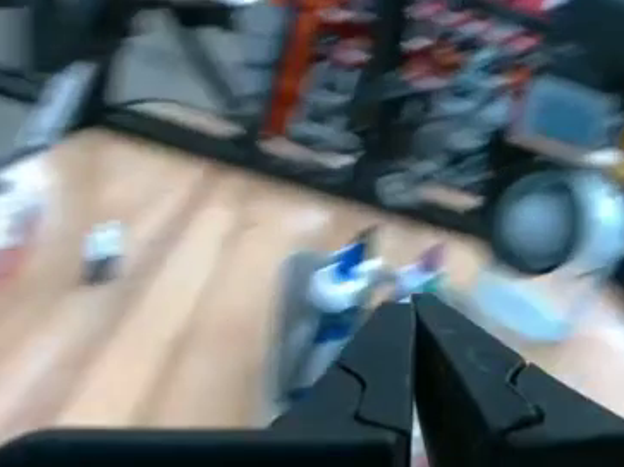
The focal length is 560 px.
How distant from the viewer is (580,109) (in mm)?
2179

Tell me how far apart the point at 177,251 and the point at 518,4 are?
2.056 m

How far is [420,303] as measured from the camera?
9.8cm

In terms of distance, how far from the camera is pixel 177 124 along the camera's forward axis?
2.500ft

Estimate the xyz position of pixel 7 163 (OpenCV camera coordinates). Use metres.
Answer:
(-0.300, -0.070, 0.575)

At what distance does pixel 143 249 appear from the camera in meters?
0.502

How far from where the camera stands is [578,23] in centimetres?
373.9

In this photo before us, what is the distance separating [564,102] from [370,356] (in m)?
2.403

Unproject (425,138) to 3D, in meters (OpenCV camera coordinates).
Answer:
(0.482, -0.404, 2.320)

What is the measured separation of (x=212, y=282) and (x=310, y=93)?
2.103 m

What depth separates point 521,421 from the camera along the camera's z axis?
58 mm

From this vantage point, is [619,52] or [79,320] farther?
[619,52]

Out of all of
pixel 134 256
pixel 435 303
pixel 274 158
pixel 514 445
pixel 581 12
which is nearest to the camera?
pixel 514 445

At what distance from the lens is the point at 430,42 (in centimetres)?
218.9

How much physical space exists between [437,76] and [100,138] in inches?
70.31

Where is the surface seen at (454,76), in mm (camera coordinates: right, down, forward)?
(583, -640, 2214)

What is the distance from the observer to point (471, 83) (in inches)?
86.99

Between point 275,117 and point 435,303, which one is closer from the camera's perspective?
point 435,303

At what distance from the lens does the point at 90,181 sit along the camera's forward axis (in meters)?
0.593

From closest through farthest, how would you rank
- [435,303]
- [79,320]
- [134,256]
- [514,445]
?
[514,445]
[435,303]
[79,320]
[134,256]

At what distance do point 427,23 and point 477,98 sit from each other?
0.364 metres
